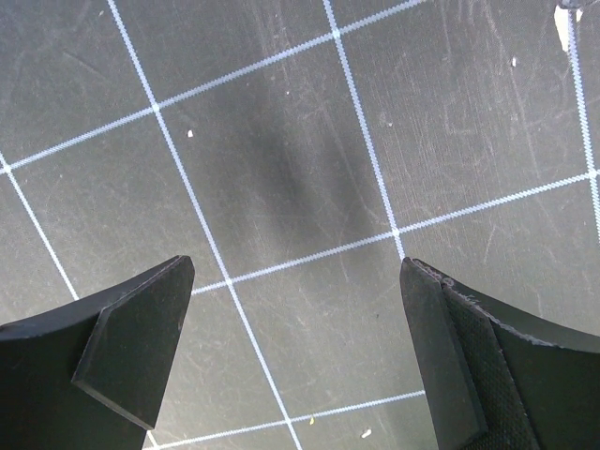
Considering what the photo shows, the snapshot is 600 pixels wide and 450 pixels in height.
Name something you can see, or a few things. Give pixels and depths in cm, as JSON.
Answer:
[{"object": "bare mat", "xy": [281, 141], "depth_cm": 20.0}]

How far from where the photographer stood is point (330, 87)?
19.0 centimetres

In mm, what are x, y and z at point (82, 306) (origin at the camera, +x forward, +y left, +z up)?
(92, 55, -21)

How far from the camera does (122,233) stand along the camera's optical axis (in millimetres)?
225

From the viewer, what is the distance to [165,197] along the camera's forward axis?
21.5 centimetres

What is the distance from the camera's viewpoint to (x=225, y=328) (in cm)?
23.6

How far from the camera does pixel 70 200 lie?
222mm

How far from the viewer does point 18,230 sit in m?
0.231

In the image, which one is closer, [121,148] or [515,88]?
[515,88]

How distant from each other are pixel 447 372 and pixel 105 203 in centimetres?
20.5

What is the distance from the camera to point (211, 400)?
0.253m

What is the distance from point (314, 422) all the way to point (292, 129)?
194mm

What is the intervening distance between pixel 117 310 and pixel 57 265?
0.182 m

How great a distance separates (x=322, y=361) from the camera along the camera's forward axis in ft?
0.773

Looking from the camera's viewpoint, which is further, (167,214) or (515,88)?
(167,214)

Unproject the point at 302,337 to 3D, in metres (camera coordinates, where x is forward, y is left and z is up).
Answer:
(0.232, -0.001, -0.071)

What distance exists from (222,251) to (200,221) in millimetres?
22

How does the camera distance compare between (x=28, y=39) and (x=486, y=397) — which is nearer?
(x=486, y=397)
